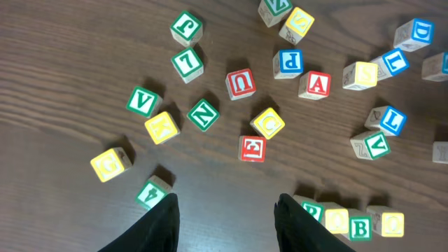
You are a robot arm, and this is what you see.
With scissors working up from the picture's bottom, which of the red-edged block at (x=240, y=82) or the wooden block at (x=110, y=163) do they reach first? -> the wooden block
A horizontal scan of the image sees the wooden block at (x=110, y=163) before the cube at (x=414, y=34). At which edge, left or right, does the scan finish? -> right
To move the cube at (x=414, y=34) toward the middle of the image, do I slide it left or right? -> left
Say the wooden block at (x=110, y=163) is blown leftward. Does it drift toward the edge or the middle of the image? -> the edge
